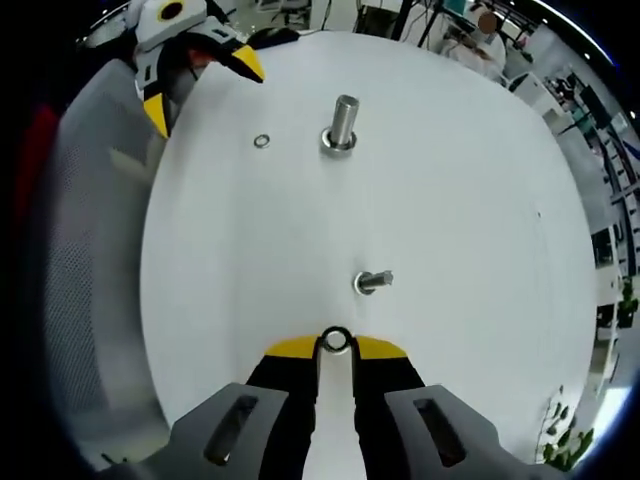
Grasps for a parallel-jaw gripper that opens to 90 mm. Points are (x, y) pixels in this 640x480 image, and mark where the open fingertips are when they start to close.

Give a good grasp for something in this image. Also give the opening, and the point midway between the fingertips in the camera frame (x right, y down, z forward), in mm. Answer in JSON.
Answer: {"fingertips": [[321, 120], [364, 129]], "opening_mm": 41, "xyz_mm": [14, -111, 174]}

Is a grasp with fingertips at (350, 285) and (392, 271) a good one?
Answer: Yes

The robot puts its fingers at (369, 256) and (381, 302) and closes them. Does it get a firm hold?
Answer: Yes

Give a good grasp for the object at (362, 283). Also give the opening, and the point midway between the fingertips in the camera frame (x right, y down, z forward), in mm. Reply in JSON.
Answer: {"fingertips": [[370, 301], [379, 260]], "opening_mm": 31, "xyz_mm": [35, 27, 152]}

